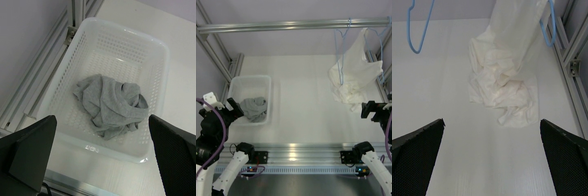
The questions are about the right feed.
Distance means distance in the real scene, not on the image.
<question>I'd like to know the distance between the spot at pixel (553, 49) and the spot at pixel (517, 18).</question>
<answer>Approximately 321 millimeters.</answer>
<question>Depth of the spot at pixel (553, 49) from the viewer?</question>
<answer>603 millimeters from the camera.</answer>
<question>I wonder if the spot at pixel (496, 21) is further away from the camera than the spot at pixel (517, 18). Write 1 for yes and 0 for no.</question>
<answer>1</answer>
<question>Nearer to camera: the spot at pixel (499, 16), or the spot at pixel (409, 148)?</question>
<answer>It looks like the spot at pixel (409, 148) is nearer.</answer>
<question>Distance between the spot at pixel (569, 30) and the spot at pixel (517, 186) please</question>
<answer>Approximately 641 millimeters.</answer>
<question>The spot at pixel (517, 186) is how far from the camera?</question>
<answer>About 396 millimeters from the camera.</answer>
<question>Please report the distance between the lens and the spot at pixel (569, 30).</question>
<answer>671 millimeters.</answer>
